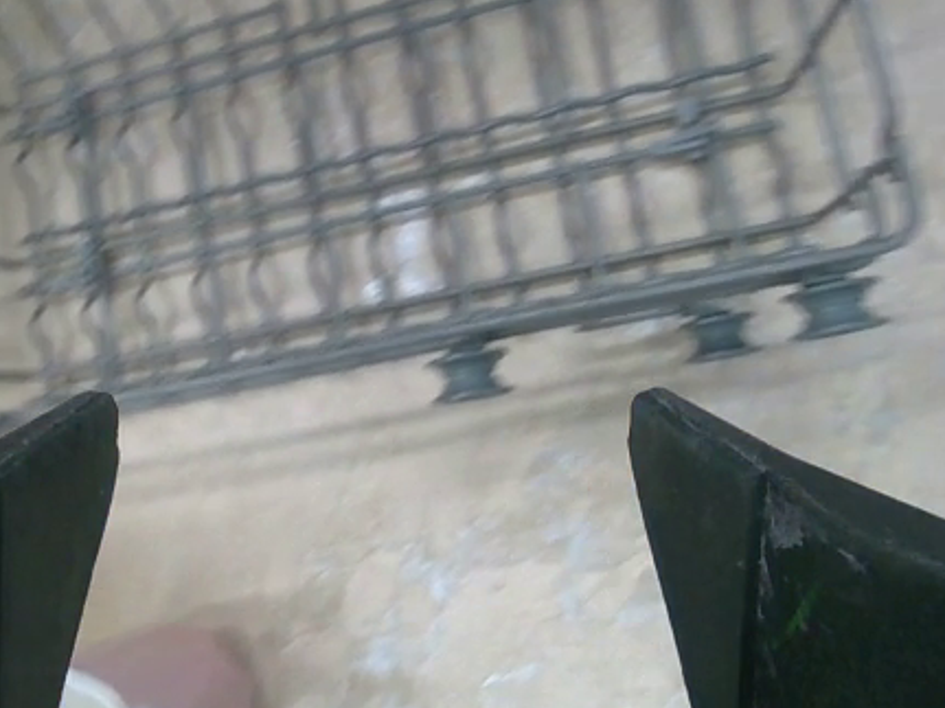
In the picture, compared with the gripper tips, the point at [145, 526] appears lower.
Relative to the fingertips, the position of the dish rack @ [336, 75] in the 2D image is higher.
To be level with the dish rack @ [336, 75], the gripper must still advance 270 millimetres.
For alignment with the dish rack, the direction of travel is left.
